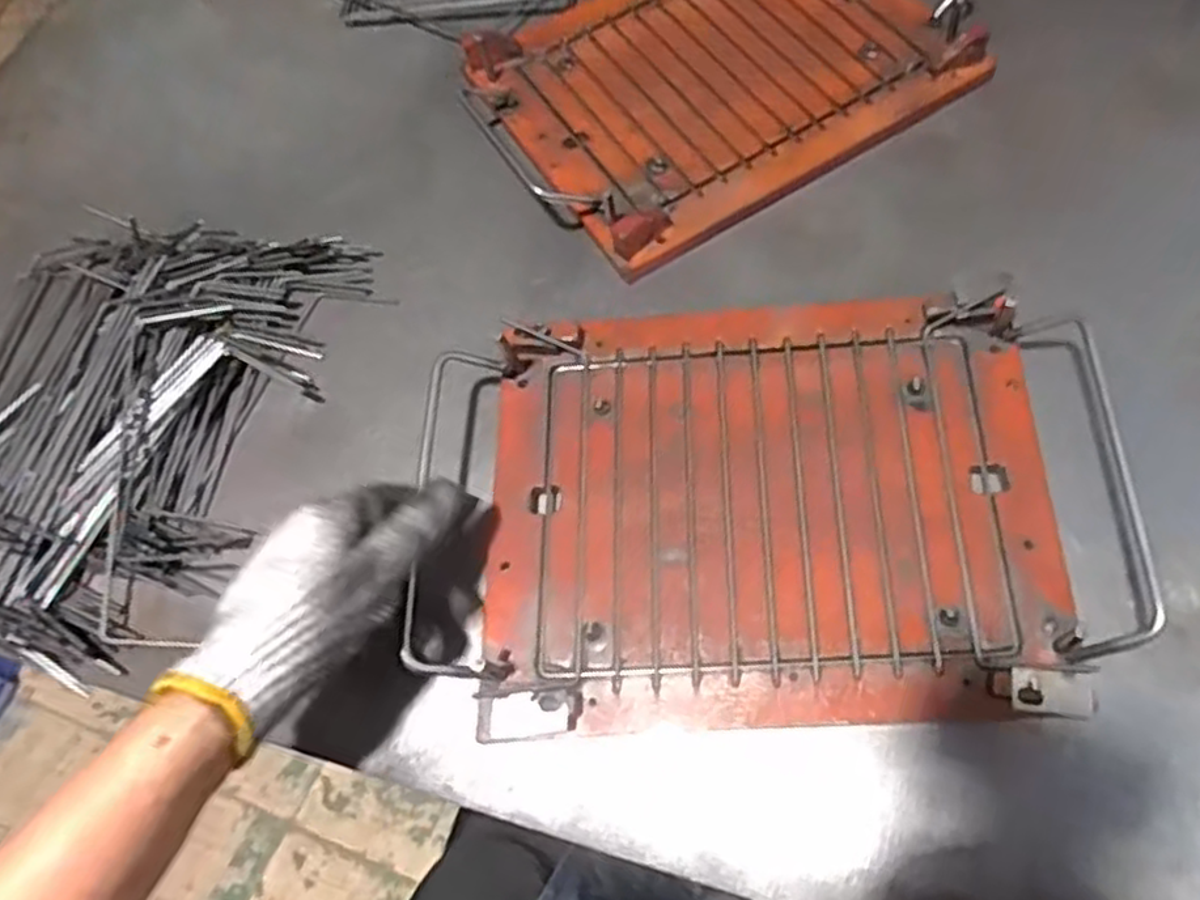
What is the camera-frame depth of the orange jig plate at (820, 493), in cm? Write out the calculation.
Opposite edges: (481, 587), (1073, 587)
Physical size across the view ≈ 32.1 cm
Size in pixels = 1073 - 481 = 592 px
Focal length ≈ 850 px
Distance = focal length × physical size / size in pixels = 850 × 32.1 / 592 = 46.1 cm
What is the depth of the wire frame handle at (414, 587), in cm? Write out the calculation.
Opposite edges: (459, 350), (445, 675)
Physical size across the view ≈ 17.6 cm
Size in pixels = √((459 - 445)² + (675 - 350)²) = 325 px
Distance = focal length × physical size / size in pixels = 850 × 17.6 / 325 = 46.0 cm
